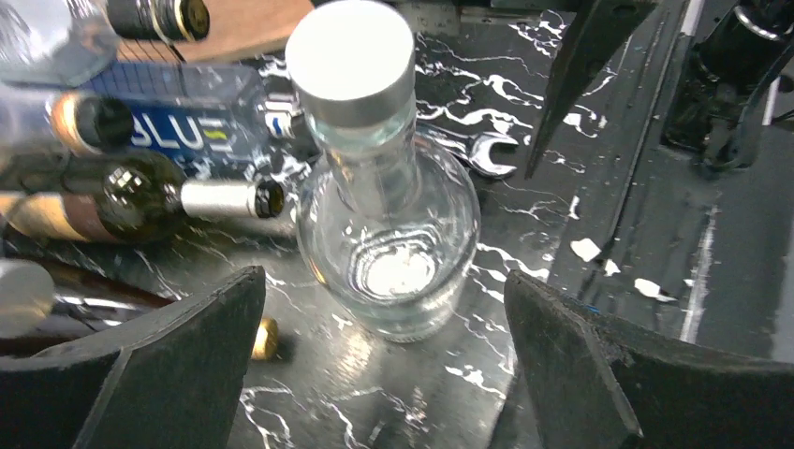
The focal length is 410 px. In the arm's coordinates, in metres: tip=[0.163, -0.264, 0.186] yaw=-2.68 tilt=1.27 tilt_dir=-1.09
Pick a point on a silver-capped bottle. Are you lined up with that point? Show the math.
Silver-capped bottle: at (389, 208)
Where the gripper would land, going straight down: (388, 295)
Offset right in the image ≈ 0.003 m
Offset up in the image ≈ 0.025 m
Image right, in the arm's axes = (cos(yaw), sin(yaw)) = (cos(-2.68), sin(-2.68)) = (-0.895, -0.445)
Image up, in the arm's axes = (-sin(yaw), cos(yaw)) = (0.445, -0.895)
Move = offset right * image right + offset up * image up = 0.003 * (-0.895, -0.445) + 0.025 * (0.445, -0.895) = (0.008, -0.024) m
New position = tip + move = (0.163, -0.264) + (0.008, -0.024) = (0.171, -0.288) m
Distance to move = sqrt(0.008^2 + (-0.024)^2) = 0.025 m
Lined up (within 0.02 m)? 0.025 >= 0.02, so no
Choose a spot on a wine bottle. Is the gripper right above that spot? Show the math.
Wine bottle: at (114, 198)
Where the gripper would land, going straight down: (388, 295)
Offset right in the image ≈ -0.203 m
Offset up in the image ≈ 0.090 m
Image right, in the arm's axes = (cos(yaw), sin(yaw)) = (cos(-2.68), sin(-2.68)) = (-0.895, -0.445)
Image up, in the arm's axes = (-sin(yaw), cos(yaw)) = (0.445, -0.895)
Move = offset right * image right + offset up * image up = -0.203 * (-0.895, -0.445) + 0.090 * (0.445, -0.895) = (0.222, 0.010) m
New position = tip + move = (0.163, -0.264) + (0.222, 0.010) = (0.385, -0.254) m
Distance to move = sqrt(0.222^2 + 0.010^2) = 0.222 m
Lined up (within 0.02 m)? 0.222 >= 0.02, so no
